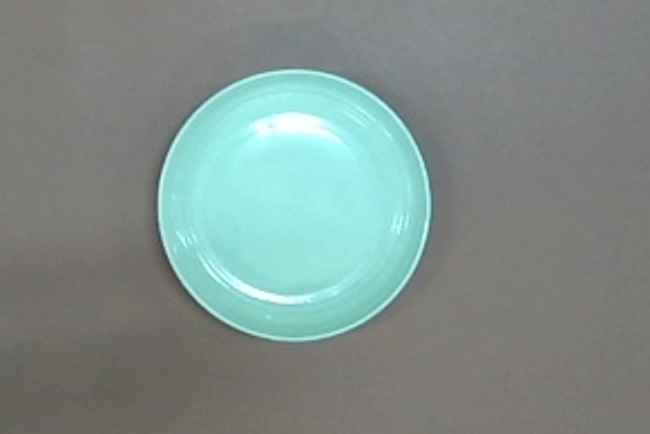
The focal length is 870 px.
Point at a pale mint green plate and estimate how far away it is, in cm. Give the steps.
Pixel: (293, 195)
Edge pixels: (294, 70), (294, 341)
Apparent size = 341 - 70 = 271 px
Real size ≈ 19.8 cm
Depth = focal length · real size / apparent size = 870 · 19.8 / 271 = 63.6 cm
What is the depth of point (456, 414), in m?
0.654
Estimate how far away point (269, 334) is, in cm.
63.4
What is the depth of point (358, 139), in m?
0.643
